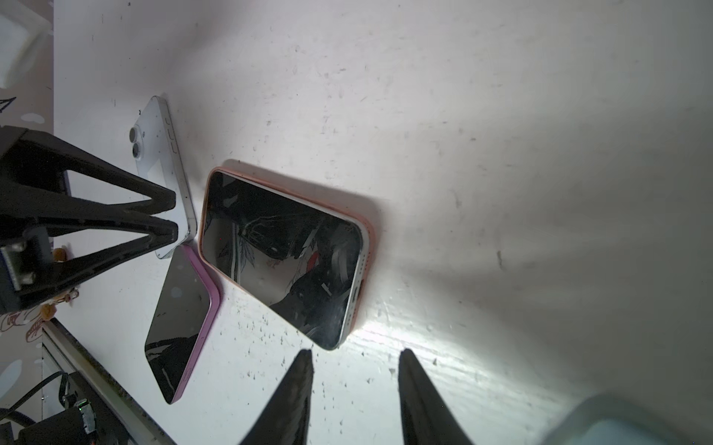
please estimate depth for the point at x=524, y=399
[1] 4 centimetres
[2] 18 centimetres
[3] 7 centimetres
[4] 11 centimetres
[4] 11 centimetres
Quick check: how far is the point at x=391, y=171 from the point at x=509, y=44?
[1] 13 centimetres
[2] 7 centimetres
[2] 7 centimetres
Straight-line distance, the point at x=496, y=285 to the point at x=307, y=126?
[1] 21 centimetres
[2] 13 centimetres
[2] 13 centimetres
